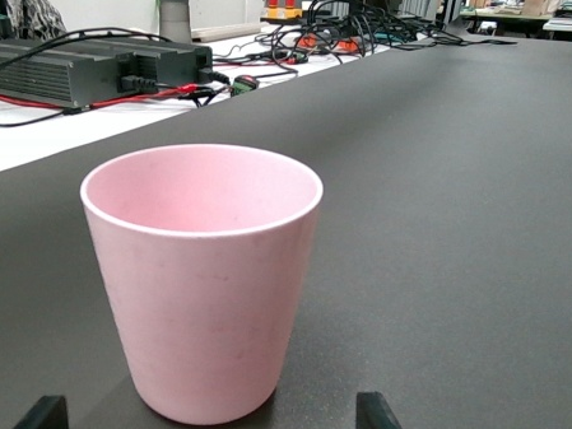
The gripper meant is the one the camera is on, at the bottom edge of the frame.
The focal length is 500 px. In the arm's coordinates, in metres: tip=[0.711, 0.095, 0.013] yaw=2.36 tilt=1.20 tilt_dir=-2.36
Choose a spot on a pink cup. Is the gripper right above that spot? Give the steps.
Pink cup: pixel (212, 308)
Going straight down, the gripper lands at: (215, 427)
Gap right in the picture ~ 0.000 m
Gap up in the picture ~ -0.004 m
Picture right, in the arm's axes = (cos(yaw), sin(yaw)) = (cos(2.36), sin(2.36)) = (-0.710, 0.704)
Picture up, in the arm's axes = (-sin(yaw), cos(yaw)) = (-0.704, -0.710)
Move = gap right * picture right + gap up * picture up = 0.000 * (-0.710, 0.704) + (-0.004) * (-0.704, -0.710) = (0.003, 0.003) m
Goal = tip + move = (0.711, 0.095) + (0.003, 0.003) = (0.714, 0.098) m
Length of the move = sqrt(0.003**2 + 0.003**2) = 0.004 m
Lined up (within 0.02 m)? 0.004 < 0.02, so yes
